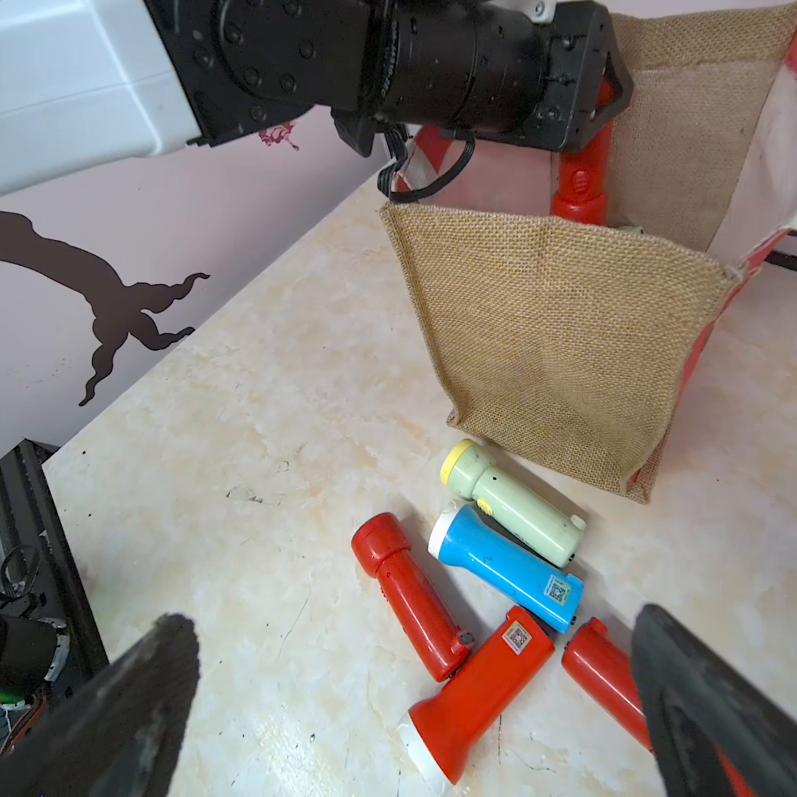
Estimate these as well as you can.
Which way should I push the pale green plastic flashlight at column 551, row 532 to get it closer to the red flashlight at column 383, row 549: right or left, from the camera's view?
a. left b. right
Answer: a
Measured horizontally, which side edge of the photo is a longer distance from the pale green plastic flashlight at column 551, row 532: right or left?
a. right b. left
Answer: b
